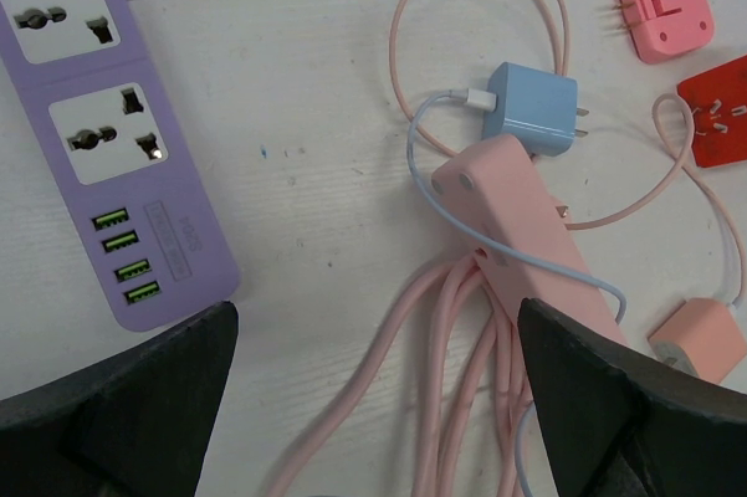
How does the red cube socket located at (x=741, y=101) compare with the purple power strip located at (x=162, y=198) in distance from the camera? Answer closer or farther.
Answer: Farther.
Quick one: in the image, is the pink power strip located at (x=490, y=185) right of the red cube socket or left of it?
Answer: Left.
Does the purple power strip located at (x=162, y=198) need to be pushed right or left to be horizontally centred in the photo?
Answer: Right.
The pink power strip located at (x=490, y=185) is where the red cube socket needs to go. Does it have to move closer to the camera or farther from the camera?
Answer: Closer.
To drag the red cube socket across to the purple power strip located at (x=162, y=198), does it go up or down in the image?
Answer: Down.
